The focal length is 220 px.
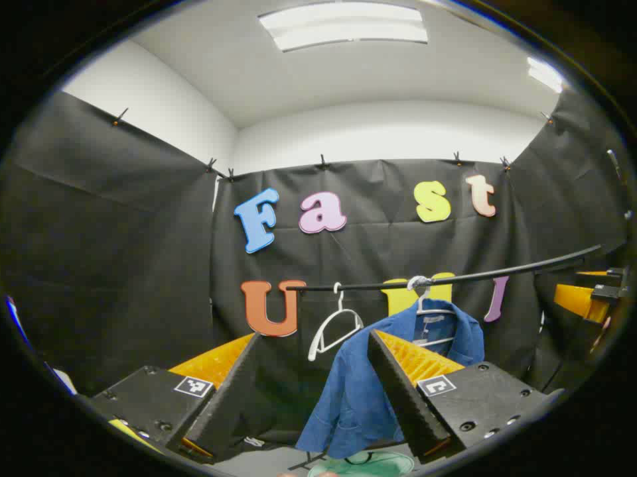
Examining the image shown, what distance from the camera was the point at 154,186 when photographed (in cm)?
69.6

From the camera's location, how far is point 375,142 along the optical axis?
5.240 ft

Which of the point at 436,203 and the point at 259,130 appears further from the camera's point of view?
the point at 259,130

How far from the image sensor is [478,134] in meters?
1.18

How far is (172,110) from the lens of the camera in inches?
47.47

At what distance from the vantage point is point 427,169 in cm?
92.4

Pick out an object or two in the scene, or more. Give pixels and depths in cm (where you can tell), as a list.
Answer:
- white hangers (332, 324)
- black rail (468, 277): 32.9 cm
- blue shirt (359, 377): 33.6 cm

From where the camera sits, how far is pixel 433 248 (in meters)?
0.81

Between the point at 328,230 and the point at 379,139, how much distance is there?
49.31 inches

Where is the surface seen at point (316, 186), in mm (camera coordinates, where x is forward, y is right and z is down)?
(1010, -8, -290)

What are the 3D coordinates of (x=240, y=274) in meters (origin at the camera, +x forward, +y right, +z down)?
(0.913, -0.358, 0.188)

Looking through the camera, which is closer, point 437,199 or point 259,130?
point 437,199

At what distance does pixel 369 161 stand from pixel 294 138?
1.24 meters

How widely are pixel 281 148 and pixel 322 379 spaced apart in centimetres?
209.8

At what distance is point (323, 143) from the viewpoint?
1.77 metres

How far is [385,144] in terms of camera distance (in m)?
1.55

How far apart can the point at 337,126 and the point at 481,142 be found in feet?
4.44

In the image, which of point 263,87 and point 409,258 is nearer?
point 409,258
